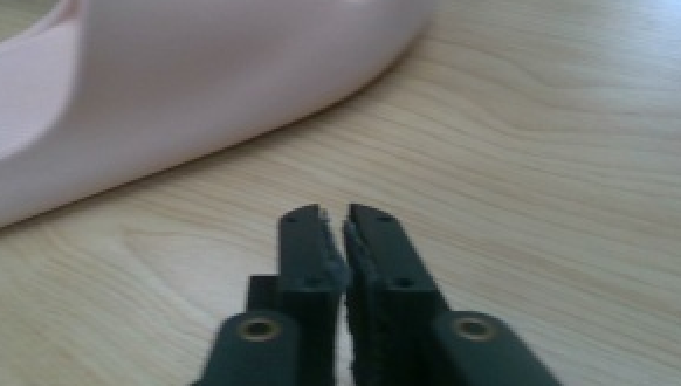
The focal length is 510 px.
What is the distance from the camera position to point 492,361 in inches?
2.50

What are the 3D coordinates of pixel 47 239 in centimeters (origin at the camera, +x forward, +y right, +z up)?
(17.2, -10.5, -1.7)

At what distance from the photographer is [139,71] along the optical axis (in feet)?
0.51

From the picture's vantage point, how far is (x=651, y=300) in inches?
5.39

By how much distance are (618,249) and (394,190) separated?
0.07 meters

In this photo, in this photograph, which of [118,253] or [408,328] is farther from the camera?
[118,253]

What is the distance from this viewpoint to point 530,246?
0.15 metres

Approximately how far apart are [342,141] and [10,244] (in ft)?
0.41

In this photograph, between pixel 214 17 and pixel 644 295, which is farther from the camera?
pixel 214 17

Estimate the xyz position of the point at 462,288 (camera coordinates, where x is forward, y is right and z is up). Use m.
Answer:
(0.144, 0.033, -0.027)

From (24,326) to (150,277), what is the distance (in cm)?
4.3

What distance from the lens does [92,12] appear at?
0.14 metres

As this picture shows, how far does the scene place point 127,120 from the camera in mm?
163

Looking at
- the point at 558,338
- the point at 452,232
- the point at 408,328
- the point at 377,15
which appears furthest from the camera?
the point at 377,15

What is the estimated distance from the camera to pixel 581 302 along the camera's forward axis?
138mm

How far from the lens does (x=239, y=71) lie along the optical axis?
0.552ft

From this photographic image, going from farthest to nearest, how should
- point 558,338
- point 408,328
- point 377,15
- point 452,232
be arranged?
point 377,15 → point 452,232 → point 558,338 → point 408,328

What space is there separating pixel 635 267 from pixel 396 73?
0.11 m

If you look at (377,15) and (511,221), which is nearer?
(511,221)

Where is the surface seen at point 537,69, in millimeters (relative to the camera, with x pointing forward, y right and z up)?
(200, 73, 46)

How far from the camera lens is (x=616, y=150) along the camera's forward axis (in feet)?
0.56

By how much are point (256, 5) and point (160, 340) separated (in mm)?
108

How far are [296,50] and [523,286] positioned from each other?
10.2 cm
